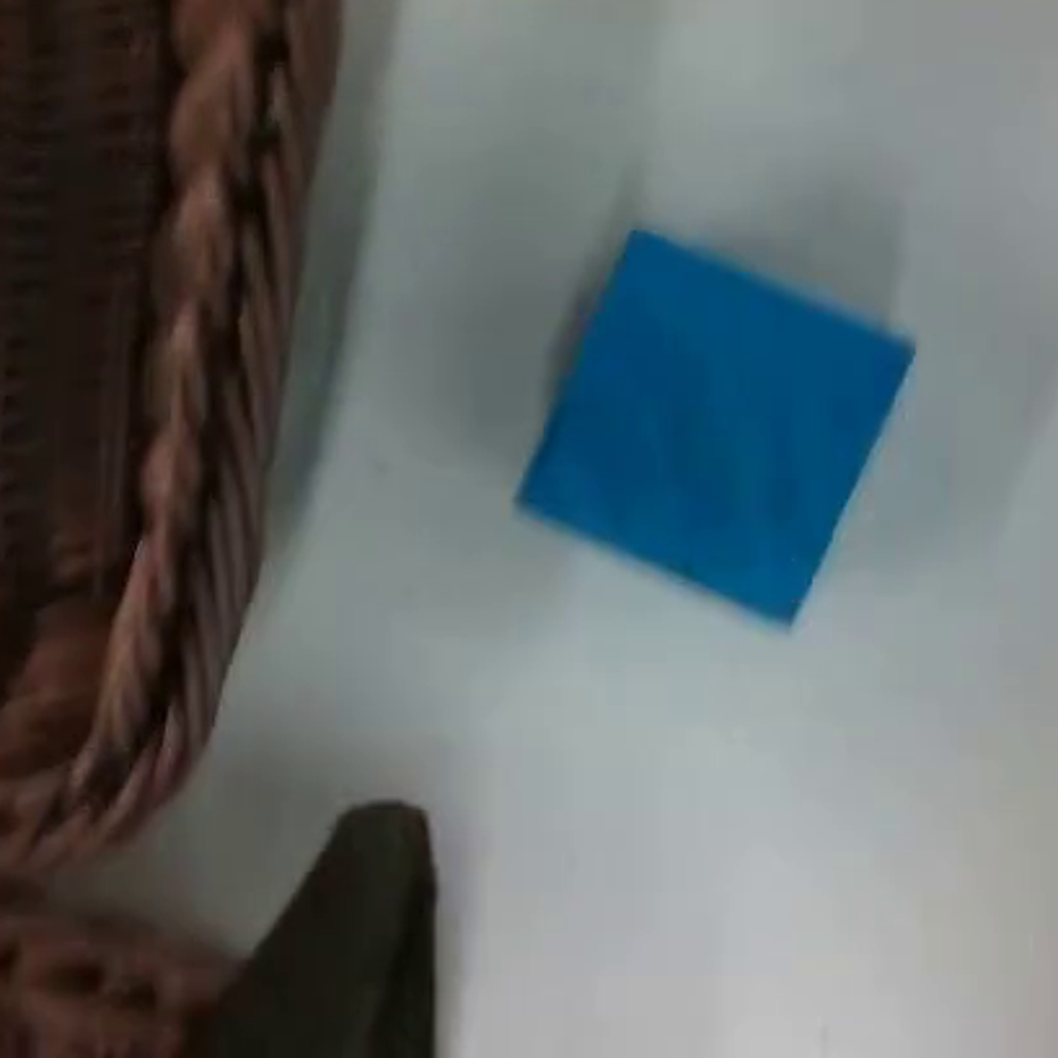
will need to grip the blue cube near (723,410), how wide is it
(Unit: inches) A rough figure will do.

The true width of the blue cube near (723,410) is 2 in.

